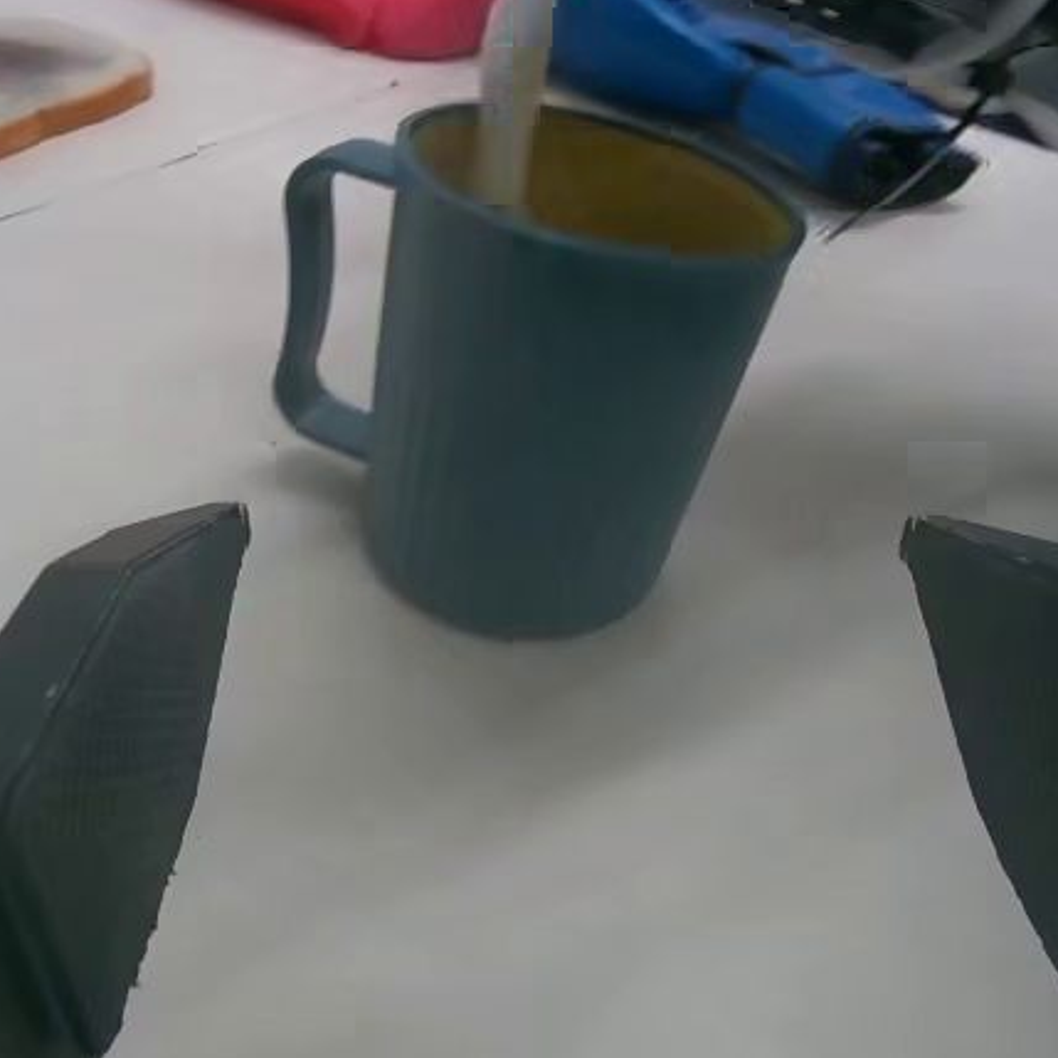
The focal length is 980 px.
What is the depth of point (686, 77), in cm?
54.6
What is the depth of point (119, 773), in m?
0.069
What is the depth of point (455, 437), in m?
0.192
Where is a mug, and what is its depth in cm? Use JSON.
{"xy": [570, 339], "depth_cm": 17.4}
